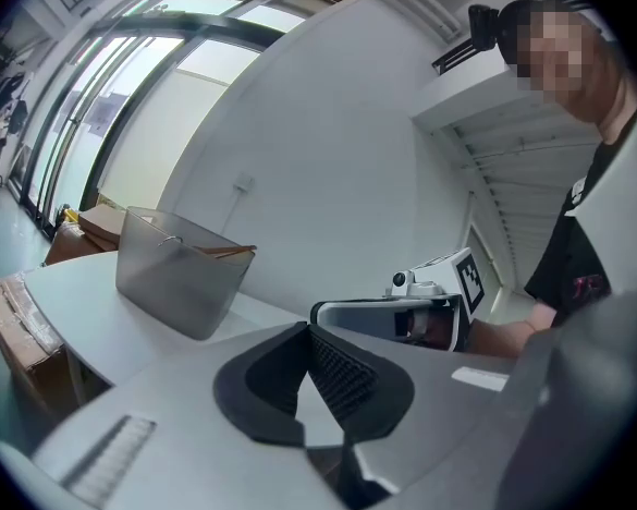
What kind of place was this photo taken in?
It was taken indoors, at a white table in a room with white walls and large dark-framed glass doors or windows.
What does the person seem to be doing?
The person seems to be working a hand-held gripper device at a table, perhaps to record a demonstration.
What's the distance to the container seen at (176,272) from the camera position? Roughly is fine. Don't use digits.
thirty centimetres
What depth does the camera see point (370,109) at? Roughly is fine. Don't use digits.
eighty-nine centimetres
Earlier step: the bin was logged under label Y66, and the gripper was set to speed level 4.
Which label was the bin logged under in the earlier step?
The bin was logged under label Y66.
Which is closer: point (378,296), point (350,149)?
point (350,149)
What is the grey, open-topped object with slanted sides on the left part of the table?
It is a grey bin with something thin and brown sticking out over its rim.
